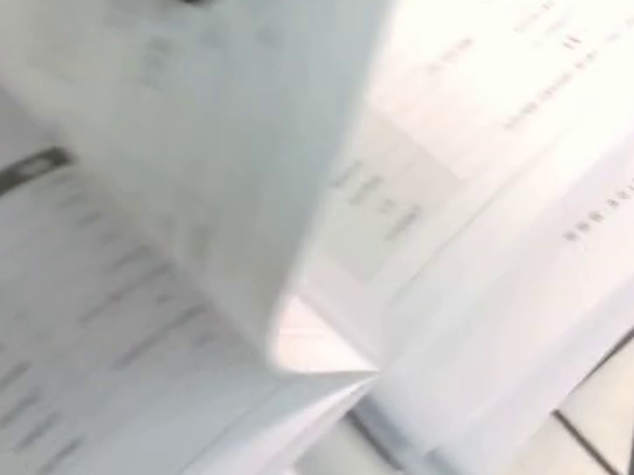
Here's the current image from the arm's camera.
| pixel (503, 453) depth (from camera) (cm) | 32.5 |
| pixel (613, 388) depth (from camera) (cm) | 34.0 |
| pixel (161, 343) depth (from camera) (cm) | 26.0 |
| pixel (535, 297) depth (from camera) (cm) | 34.1 |
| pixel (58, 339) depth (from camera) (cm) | 25.7 |
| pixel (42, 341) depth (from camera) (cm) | 25.6 |
